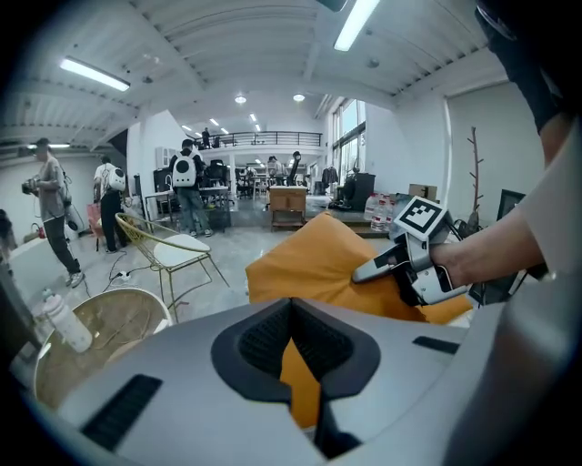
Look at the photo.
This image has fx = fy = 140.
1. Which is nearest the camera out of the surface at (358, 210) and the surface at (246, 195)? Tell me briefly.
The surface at (358, 210) is the nearer one.
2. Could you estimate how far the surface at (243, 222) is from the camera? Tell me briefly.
Approximately 2.63 meters.
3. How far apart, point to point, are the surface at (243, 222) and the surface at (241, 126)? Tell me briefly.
That's roughly 6.53 meters.
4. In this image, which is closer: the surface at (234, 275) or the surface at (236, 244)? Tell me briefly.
The surface at (234, 275) is closest.
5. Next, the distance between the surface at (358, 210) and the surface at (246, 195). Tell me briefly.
I get 3.83 meters.
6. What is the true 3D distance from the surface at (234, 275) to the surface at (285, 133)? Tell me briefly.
Close to 7.55 meters.
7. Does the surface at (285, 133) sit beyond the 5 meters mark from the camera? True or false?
true
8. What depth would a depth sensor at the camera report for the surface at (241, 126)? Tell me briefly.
Around 6.11 meters.
